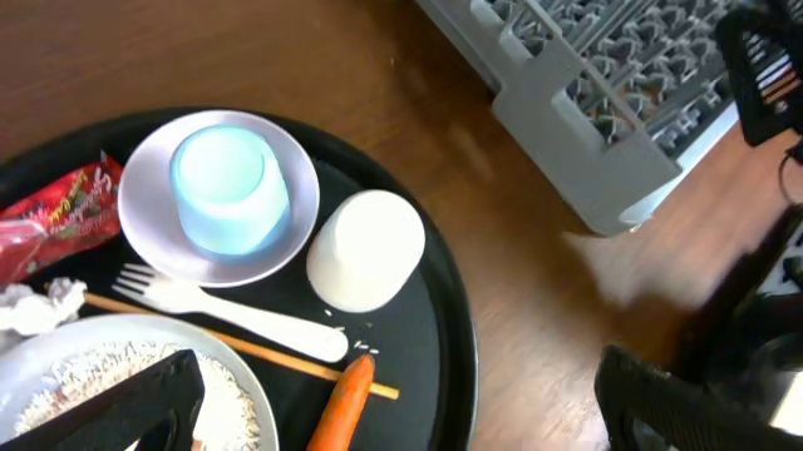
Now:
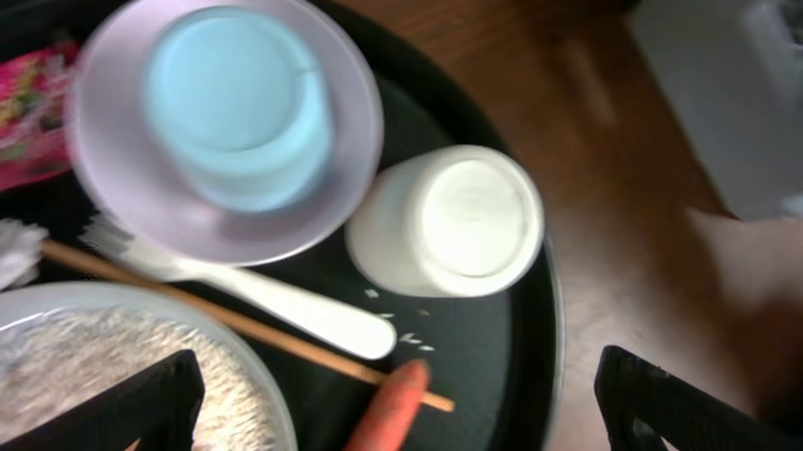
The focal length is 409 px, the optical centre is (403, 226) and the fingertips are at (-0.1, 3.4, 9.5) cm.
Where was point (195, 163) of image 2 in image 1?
[205, 211]
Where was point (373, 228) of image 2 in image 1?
[320, 256]
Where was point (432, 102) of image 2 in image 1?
[358, 174]
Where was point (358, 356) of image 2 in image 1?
[321, 360]
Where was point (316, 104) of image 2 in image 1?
[275, 175]
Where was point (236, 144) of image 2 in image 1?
[228, 199]
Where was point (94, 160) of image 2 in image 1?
[131, 225]
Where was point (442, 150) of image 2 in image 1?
[354, 194]
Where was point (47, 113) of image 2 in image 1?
[88, 206]
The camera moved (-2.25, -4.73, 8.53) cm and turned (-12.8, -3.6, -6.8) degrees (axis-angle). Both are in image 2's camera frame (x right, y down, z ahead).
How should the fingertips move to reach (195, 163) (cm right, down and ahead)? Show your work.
In image 1: (205, 211)
Lens distortion: small
Corrected for the turn = (205, 211) rotated by (12.8, 3.6, 6.8) degrees = (237, 97)
Disparity in y = 97 - 163 = -66 px
Pixels from centre = 97 - 226 = -129 px
Depth = (focal length · move down - pixels from centre · move ahead) / disparity = (409 · (-4.73) - (-129) · 8.53) / (-66) = (-1934.57 - (-1100.37)) / (-66) = -834.2 / (-66) = 12.6 cm
Right of the camera = (x - centre x) · depth / focal length = (195 - 403) · 12.6 / 409 = -6.4 cm
Down from the camera = (y - centre y) · depth / focal length = (163 - 226) · 12.6 / 409 = -1.9 cm
Offset = (right, down, depth) - fingertips = (-6.4, -1.9, 12.6) - (-0.1, 3.4, 9.5) = (-6.3, -5.3, 3.1) cm
Is that point where the fingertips would close? no
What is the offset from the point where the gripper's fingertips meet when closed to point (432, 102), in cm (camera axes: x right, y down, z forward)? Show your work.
In image 1: (358, 174)
Lens distortion: small
Corrected for the turn = (358, 174) rotated by (12.8, 3.6, 6.8) degrees = (395, 74)
Disparity in x = 395 - 432 = -37 px
Pixels from centre = 395 - 403 = -8 px
Depth = (focal length · move right - pixels from centre · move ahead) / disparity = (409 · (-2.25) - (-8) · 8.53) / (-37) = (-920.25 - (-68.24)) / (-37) = -852.01 / (-37) = 23.0 cm
Right of the camera = (x - centre x) · depth / focal length = (432 - 403) · 23.0 / 409 = 1.6 cm
Down from the camera = (y - centre y) · depth / focal length = (102 - 226) · 23.0 / 409 = -7.0 cm
Offset = (right, down, depth) - fingertips = (1.6, -7.0, 23.0) - (-0.1, 3.4, 9.5) = (1.7, -10.4, 13.5) cm
Is that point where the fingertips would close? no
